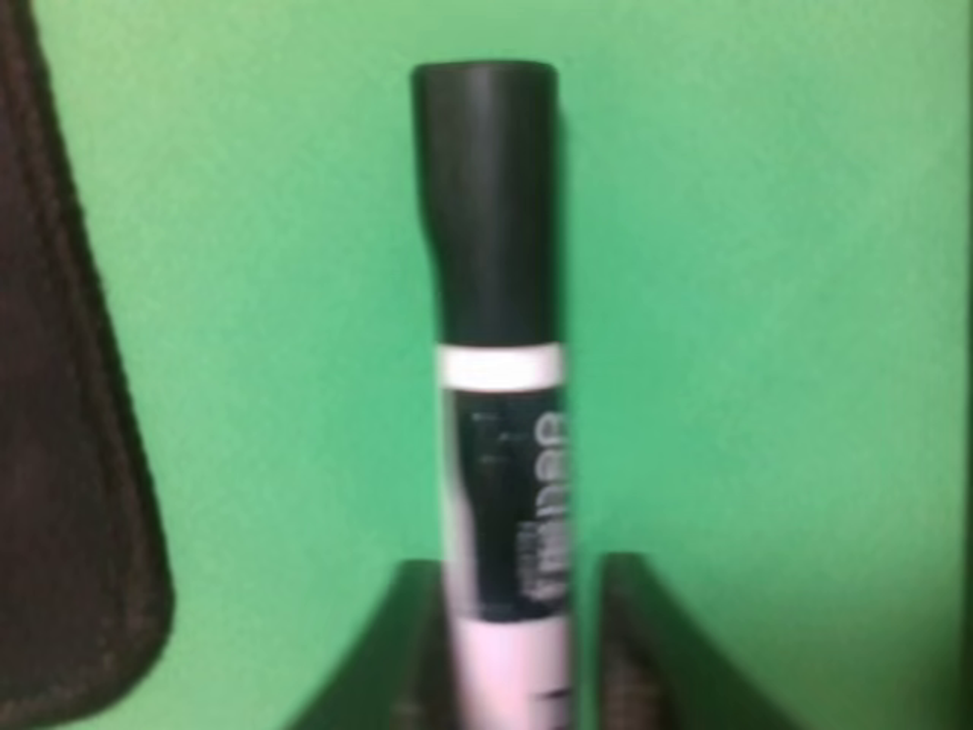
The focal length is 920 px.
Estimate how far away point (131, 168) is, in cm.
11.5
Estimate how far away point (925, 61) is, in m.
0.120
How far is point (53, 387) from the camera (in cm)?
11.4
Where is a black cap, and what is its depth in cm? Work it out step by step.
Location: (484, 114)
Opposite edges: (484, 63), (486, 346)
Size in pixels = sqrt((486 - 484)^2 + (346 - 63)^2) = 283 px
Physical size: about 3.1 cm
Distance from the camera = focal length * physical size / size in pixels = 920 * 3.1 / 283 = 10.1 cm
